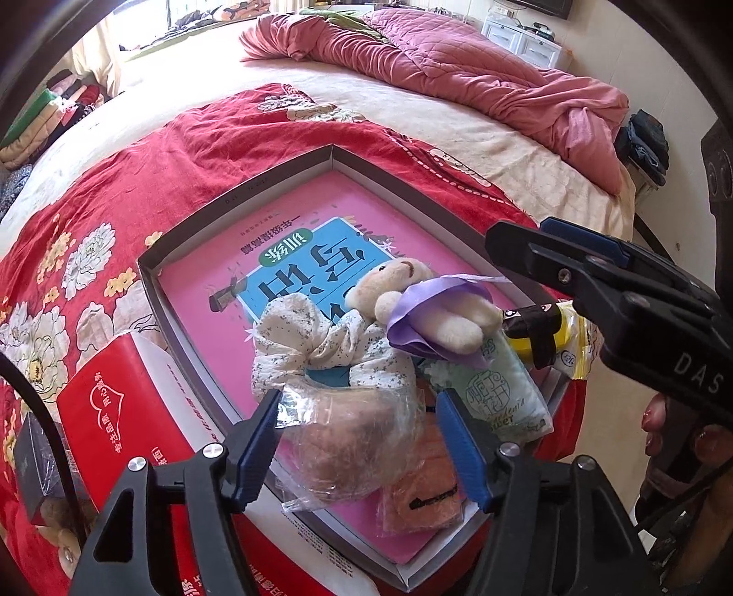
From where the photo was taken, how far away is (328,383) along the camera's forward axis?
165 mm

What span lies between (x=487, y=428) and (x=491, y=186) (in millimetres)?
294

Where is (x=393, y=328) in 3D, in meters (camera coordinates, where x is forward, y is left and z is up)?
(0.133, -0.014, -0.004)

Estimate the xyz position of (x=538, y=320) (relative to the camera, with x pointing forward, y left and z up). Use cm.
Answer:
(16.1, -11.6, 0.0)

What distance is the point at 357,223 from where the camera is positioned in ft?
0.79

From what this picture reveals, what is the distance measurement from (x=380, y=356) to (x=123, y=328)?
0.22m

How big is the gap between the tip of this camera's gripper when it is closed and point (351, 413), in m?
0.02

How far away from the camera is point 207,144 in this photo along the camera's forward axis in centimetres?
28.8

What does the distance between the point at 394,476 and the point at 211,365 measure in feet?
0.46

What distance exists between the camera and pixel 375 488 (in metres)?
0.12

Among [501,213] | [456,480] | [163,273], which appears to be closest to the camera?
[456,480]

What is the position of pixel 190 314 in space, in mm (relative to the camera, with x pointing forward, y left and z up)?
(188, 133, 5)

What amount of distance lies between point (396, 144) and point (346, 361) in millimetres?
271

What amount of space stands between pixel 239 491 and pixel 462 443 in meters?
0.07

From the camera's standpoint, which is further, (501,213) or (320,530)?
(501,213)

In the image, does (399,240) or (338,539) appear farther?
(399,240)

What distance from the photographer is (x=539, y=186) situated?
321 mm

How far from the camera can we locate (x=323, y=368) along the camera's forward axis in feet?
0.54

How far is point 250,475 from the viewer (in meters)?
0.07

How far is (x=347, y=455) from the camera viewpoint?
112mm

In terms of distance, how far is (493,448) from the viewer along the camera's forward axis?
0.07 metres

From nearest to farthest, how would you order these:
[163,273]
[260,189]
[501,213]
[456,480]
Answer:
[456,480] < [163,273] < [260,189] < [501,213]

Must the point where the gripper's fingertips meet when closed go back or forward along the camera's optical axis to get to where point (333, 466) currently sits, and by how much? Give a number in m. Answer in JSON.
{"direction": "back", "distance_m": 0.020}

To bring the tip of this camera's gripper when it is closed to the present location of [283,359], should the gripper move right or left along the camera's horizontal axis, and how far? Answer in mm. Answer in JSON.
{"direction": "left", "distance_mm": 45}

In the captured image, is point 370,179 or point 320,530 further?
point 370,179

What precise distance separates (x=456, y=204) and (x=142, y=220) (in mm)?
352

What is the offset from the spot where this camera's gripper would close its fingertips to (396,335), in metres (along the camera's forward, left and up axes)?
(0.002, -0.016, 0.028)
